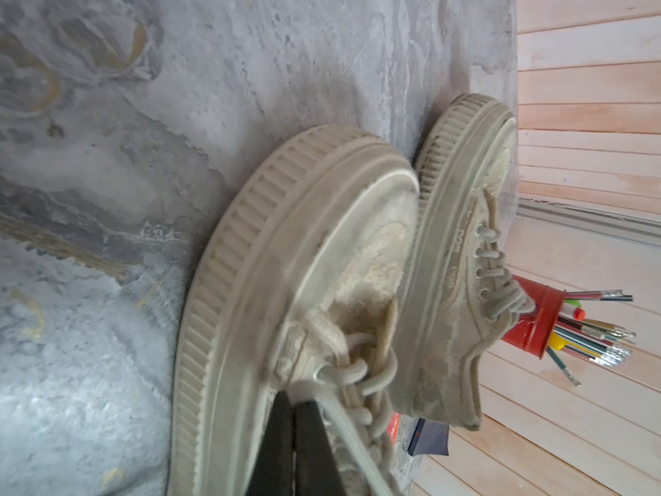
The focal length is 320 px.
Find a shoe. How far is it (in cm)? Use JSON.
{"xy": [291, 304], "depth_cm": 10.1}
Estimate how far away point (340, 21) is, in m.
0.147
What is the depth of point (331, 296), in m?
0.111
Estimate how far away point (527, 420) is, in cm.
64.3
